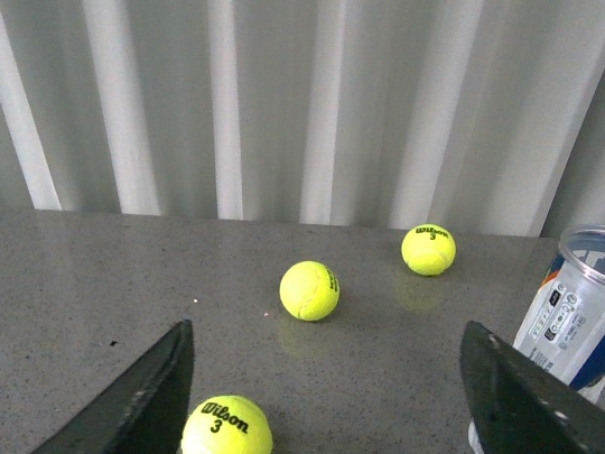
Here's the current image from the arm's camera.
is pixel (219,232) further away than 20 inches from cam Yes
Judging by depth only, is pixel (415,58) nearer to the viewer than pixel (513,381)? No
does the camera sit more than 20 inches from pixel (431,61) Yes
How far do you reckon pixel (513,381) is from pixel (476,42) in inches? 23
What distance separates pixel (428,267) from the camera in inches? 23
Where along the depth axis is pixel (476,42), counting from the camera in inches? 23
How far does the camera sit from pixel (269,70) in inches? 24
